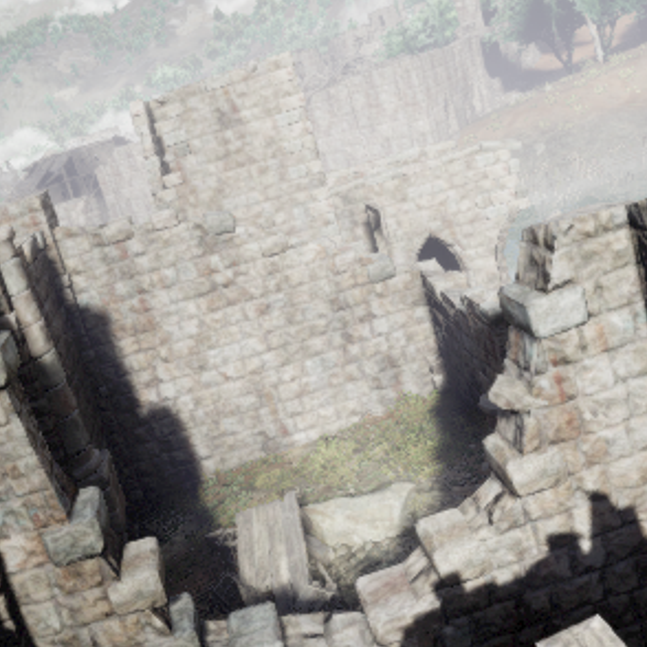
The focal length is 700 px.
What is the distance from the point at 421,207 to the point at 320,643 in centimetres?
1609

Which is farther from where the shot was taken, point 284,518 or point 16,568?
point 284,518

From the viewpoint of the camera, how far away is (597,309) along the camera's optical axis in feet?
30.3

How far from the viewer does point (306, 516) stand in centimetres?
1543

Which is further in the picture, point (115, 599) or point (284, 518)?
point (284, 518)

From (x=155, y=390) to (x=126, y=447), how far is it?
1.66 m

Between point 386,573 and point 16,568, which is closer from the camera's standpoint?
point 16,568

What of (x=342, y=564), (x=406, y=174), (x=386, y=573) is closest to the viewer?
(x=386, y=573)

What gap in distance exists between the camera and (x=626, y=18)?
245 ft

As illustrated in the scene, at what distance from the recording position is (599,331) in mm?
9331

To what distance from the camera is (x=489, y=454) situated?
10.1 meters

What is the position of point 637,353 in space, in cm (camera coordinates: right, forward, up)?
(369, 952, -29)

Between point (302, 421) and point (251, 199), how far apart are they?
726 centimetres

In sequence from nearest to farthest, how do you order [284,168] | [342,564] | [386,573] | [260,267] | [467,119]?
[386,573], [342,564], [260,267], [284,168], [467,119]

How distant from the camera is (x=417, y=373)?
63.5ft

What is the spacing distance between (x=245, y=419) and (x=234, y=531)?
142 inches

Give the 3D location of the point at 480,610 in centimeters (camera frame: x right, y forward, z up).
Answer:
(189, 1008, -363)

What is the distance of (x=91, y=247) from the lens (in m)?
16.6

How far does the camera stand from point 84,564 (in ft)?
28.8

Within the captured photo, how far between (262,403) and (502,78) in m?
58.7

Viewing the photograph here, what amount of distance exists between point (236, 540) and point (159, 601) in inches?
242

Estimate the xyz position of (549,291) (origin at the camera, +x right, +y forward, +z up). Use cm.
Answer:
(258, 903, 43)

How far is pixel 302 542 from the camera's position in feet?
46.7
